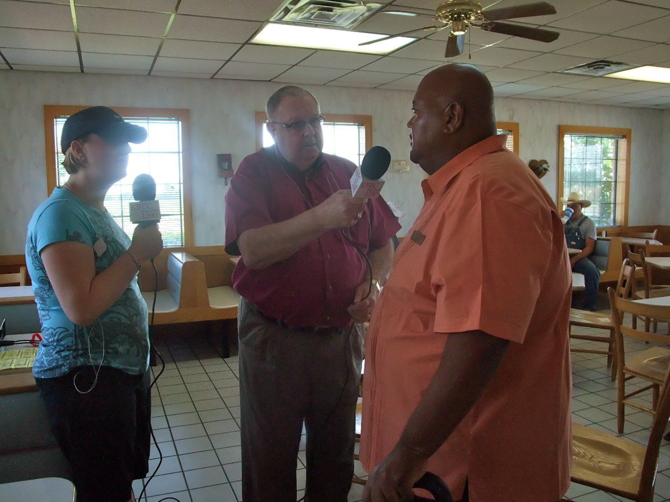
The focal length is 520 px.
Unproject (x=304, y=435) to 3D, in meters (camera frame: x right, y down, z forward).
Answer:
(-0.18, 1.07, 3.03)

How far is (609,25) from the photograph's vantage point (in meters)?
4.13

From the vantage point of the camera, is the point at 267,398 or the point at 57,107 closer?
the point at 267,398

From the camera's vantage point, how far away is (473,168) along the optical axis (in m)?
0.97

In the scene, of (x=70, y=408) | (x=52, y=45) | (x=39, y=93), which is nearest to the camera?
(x=70, y=408)

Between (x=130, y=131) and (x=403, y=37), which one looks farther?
(x=403, y=37)

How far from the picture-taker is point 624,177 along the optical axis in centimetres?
832

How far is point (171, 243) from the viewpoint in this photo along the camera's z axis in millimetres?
5867

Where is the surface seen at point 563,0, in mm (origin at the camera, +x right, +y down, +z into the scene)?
(1548, -1704, 3555)

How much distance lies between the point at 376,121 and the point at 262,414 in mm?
5488

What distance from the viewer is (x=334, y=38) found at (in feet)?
14.8

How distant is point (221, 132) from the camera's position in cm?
590

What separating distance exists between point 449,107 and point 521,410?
598mm

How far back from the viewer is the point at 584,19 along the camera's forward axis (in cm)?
397

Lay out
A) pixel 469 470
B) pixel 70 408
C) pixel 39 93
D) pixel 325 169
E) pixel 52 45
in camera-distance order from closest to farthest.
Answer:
pixel 469 470
pixel 70 408
pixel 325 169
pixel 52 45
pixel 39 93

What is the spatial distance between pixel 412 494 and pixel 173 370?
381cm

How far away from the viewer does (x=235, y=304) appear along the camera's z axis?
4766 mm

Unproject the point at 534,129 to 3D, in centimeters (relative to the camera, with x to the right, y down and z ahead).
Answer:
(288, -176, 757)

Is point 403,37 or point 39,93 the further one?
point 39,93

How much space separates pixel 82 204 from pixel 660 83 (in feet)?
23.4

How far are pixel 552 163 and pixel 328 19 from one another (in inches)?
197

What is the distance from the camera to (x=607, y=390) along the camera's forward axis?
12.3 ft

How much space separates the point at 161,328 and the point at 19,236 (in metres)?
1.71
